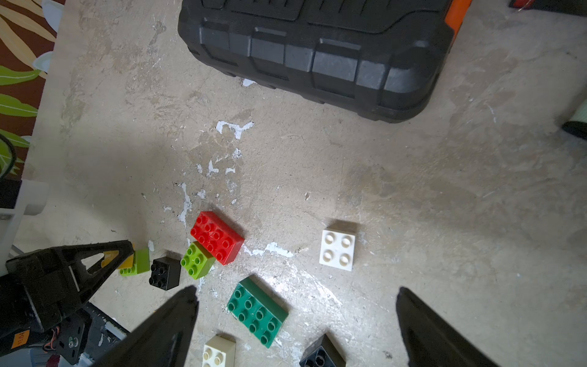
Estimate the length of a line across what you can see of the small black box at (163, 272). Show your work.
True size ~ 3.7 cm
Edges: (151, 271), (179, 275)
Size in pixels = sqrt((179 - 151)**2 + (275 - 271)**2) = 28 px
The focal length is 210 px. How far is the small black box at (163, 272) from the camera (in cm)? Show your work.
Distance from the camera = focal length * true size / size in pixels = 210 * 3.7 / 28 = 27.8 cm
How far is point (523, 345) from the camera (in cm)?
16.6
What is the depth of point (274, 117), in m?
0.262
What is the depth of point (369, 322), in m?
0.204
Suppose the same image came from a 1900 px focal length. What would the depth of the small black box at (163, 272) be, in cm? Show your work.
Distance from the camera = focal length * true size / size in pixels = 1900 * 3.7 / 28 = 251.1 cm
